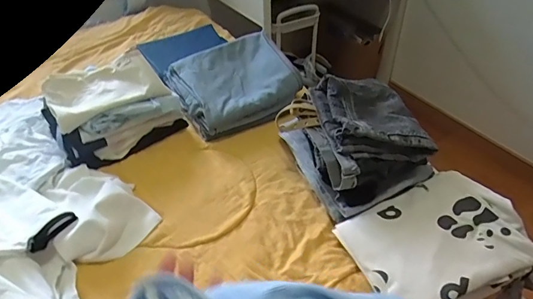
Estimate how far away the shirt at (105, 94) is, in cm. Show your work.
Opposite edges: (49, 108), (153, 69)
True size ≈ 25.0 cm
Size in pixels = √((153 - 49)² + (108 - 69)²) = 111 px
Focal length ≈ 400 px
Distance from the camera = focal length × true size / size in pixels = 400 × 25.0 / 111 = 90.1 cm
